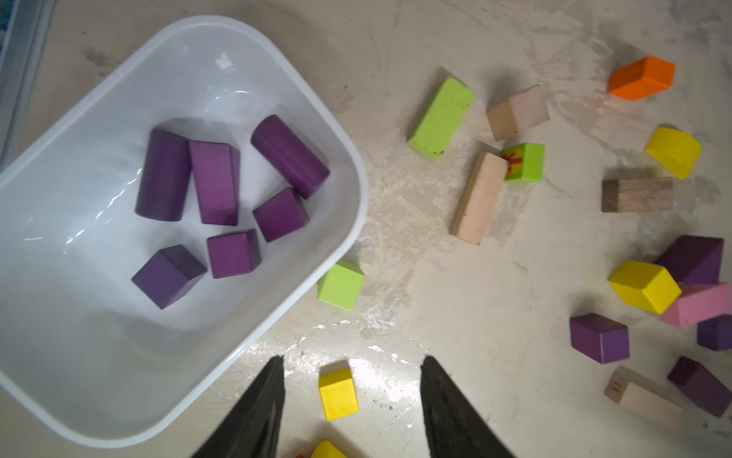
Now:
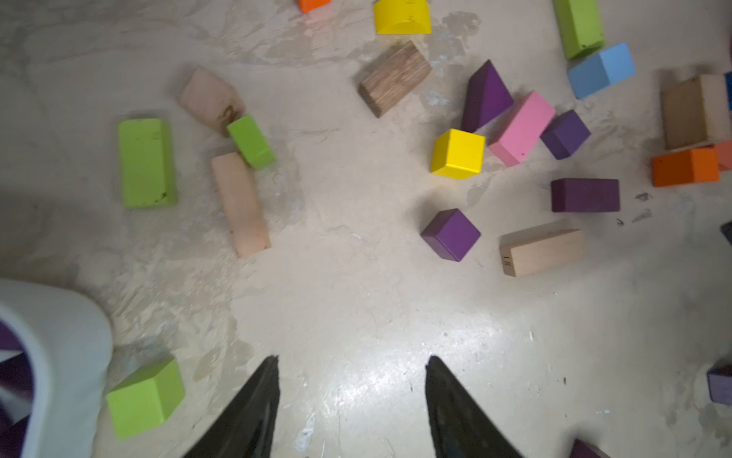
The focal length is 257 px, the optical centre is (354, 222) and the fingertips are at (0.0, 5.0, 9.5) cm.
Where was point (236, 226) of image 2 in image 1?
[470, 214]
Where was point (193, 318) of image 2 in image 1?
[388, 249]
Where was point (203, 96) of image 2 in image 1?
[528, 109]
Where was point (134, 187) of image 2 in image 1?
[427, 131]
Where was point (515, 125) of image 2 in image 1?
[696, 297]
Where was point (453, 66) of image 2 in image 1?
[677, 216]
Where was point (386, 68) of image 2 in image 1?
[642, 184]
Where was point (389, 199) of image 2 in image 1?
[568, 276]
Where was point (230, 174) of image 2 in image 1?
[493, 175]
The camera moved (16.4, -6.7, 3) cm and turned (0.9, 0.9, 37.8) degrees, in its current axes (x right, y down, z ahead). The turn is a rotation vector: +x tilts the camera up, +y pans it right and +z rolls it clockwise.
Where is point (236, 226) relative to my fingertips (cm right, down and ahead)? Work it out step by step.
In image 1: (470, 214)
Lens distortion: small
Corrected for the turn = (470, 214) rotated by (-0.9, -0.9, -37.8) degrees = (438, 150)
Shift in x = 438 - 236 = 202 px
Pixels from centre = 438 - 354 = 84 px
Depth = (focal length * move right - pixels from centre * move ahead) / shift = (257 * 16.4 - 84 * 3) / 202 = (4214.8 - 252) / 202 = 3962.8 / 202 = 19.6 cm
Right of the camera = (x - centre x) * depth / focal length = (236 - 354) * 19.6 / 257 = -9.0 cm
Down from the camera = (y - centre y) * depth / focal length = (226 - 222) * 19.6 / 257 = 0.3 cm
From the fingertips = (right, down, depth) - fingertips = (-9.0, 0.3, 19.6) - (0.0, 5.0, 9.5) = (-9.0, -4.7, 10.1) cm
Between the fingers? no
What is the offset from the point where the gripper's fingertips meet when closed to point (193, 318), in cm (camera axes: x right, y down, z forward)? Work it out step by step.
In image 1: (388, 249)
Lens distortion: small
Corrected for the turn = (388, 249) rotated by (-0.9, -0.9, -37.8) degrees = (395, 228)
Shift in x = 395 - 193 = 202 px
Pixels from centre = 395 - 354 = 41 px
Depth = (focal length * move right - pixels from centre * move ahead) / shift = (257 * 16.4 - 41 * 3) / 202 = (4214.8 - 123) / 202 = 4091.8 / 202 = 20.3 cm
Right of the camera ≈ -12.8 cm
Down from the camera ≈ 7.1 cm
From the fingertips = (right, down, depth) - fingertips = (-12.8, 7.1, 20.3) - (0.0, 5.0, 9.5) = (-12.8, 2.1, 10.8) cm
Between the fingers? no
